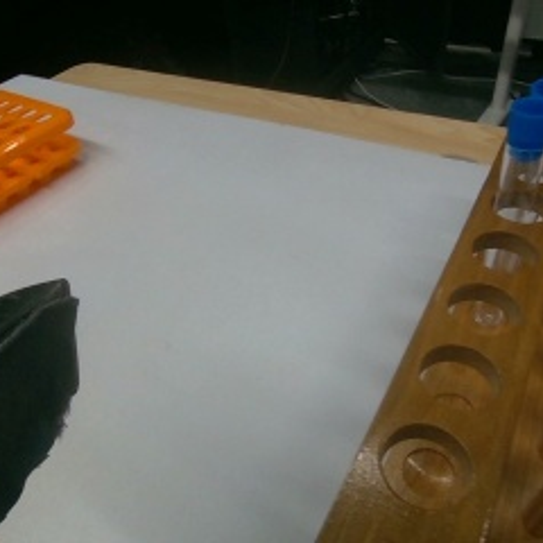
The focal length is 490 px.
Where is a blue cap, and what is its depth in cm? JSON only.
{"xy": [535, 111], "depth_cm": 18.0}
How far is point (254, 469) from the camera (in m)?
0.218
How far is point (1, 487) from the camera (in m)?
0.066
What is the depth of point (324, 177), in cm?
37.8
